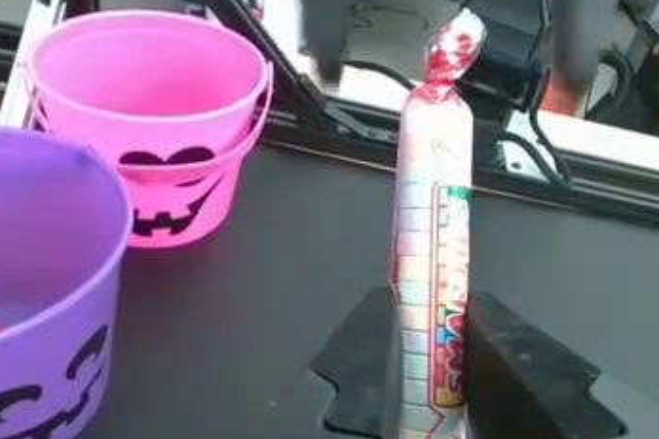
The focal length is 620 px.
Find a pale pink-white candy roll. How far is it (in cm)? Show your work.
Location: (432, 229)
Opposite edges: (390, 278), (467, 280)
Size in the image = √((467 − 390)² + (280 − 278)²) = 77 px
True size ≈ 1.3 cm
Depth = focal length × true size ÷ size in the image = 620 × 1.3 ÷ 77 = 10.5 cm
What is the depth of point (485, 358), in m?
0.08
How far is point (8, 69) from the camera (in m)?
0.54
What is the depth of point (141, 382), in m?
0.34
